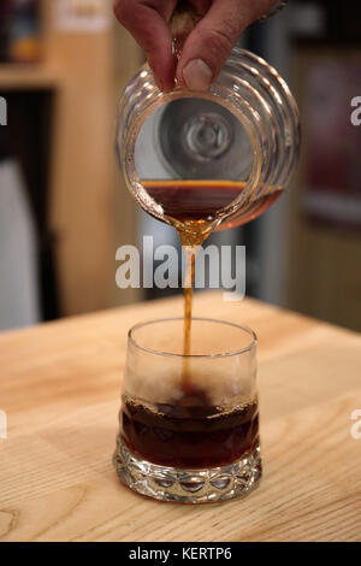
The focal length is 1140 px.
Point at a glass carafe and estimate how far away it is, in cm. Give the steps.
Pixel: (208, 145)
Edges: (122, 166), (297, 121)
Apparent span = √((297 - 122)² + (166 - 121)²) = 181 px
Physical span ≈ 10.7 cm
Distance from the camera = focal length × physical span / apparent span = 1140 × 10.7 / 181 = 67.4 cm
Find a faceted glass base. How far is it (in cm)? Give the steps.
Pixel: (188, 478)
Edges: (118, 475), (258, 482)
Apparent span = √((258 - 118)² + (482 - 475)²) = 140 px
Physical span ≈ 7.3 cm
Distance from the camera = focal length × physical span / apparent span = 1140 × 7.3 / 140 = 59.4 cm
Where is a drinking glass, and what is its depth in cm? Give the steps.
Pixel: (190, 412)
Edges: (188, 501), (195, 318)
Apparent span = √((195 - 188)² + (501 - 318)²) = 183 px
Physical span ≈ 9.6 cm
Distance from the camera = focal length × physical span / apparent span = 1140 × 9.6 / 183 = 59.8 cm
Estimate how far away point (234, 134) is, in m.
0.688
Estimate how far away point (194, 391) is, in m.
0.589
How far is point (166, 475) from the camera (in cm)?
59.5
